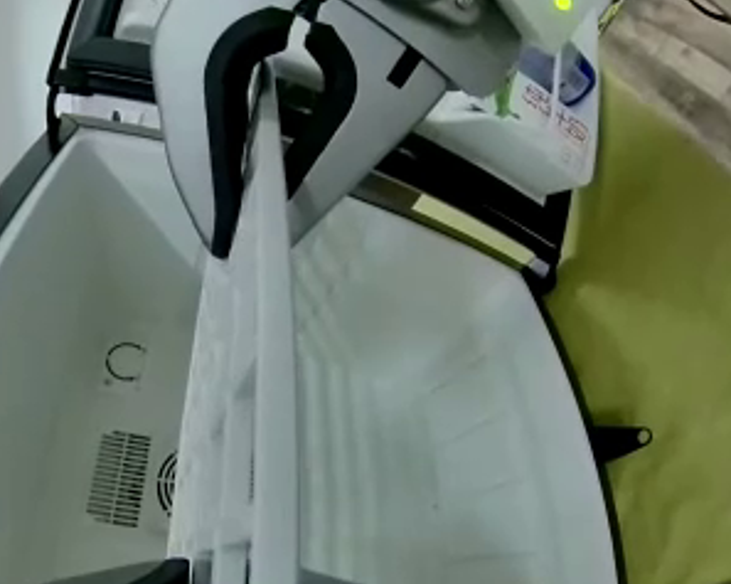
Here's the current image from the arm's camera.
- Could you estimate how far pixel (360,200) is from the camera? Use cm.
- 31.4 cm
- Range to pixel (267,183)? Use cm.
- 11.8 cm
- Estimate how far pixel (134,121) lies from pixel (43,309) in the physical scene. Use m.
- 0.154 m
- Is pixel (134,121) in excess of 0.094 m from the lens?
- yes
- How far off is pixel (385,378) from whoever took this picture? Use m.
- 0.472 m
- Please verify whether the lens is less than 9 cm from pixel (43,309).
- no
